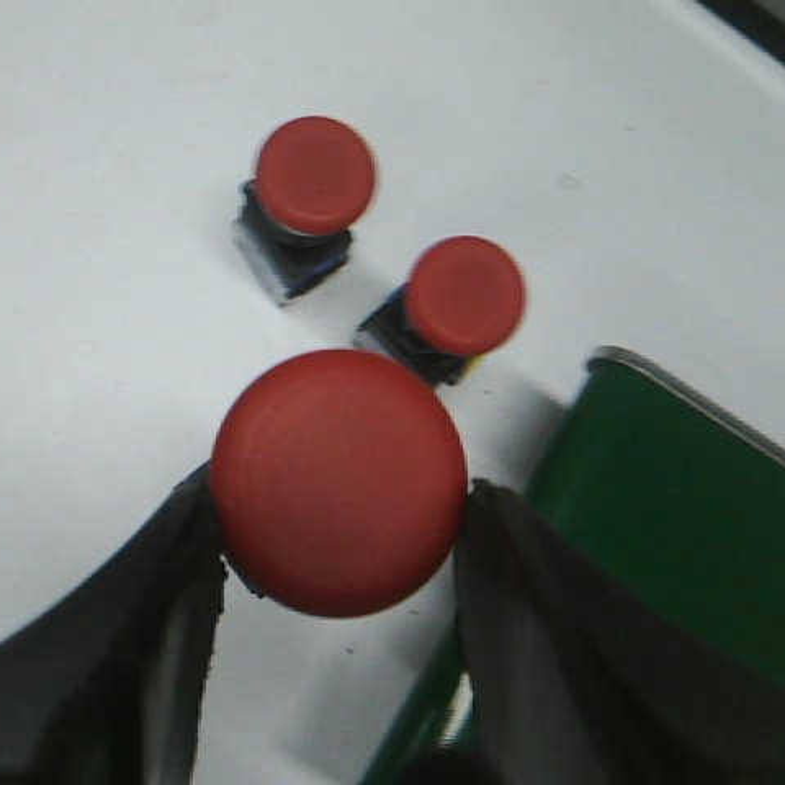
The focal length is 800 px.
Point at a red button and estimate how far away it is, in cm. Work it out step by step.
Position in the image: (337, 470)
Edge pixels: (306, 356), (374, 610)
Size in pixels = √((374 - 306)² + (610 - 356)²) = 263 px
Physical size ≈ 4.0 cm
Depth = focal length × physical size / size in pixels = 800 × 4.0 / 263 = 12.2 cm
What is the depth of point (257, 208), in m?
0.27
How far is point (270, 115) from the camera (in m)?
0.33
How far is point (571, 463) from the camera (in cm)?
24.6
